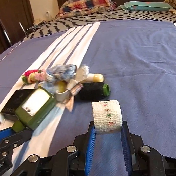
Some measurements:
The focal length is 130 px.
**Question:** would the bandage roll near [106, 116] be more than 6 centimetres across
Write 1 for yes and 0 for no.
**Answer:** 0

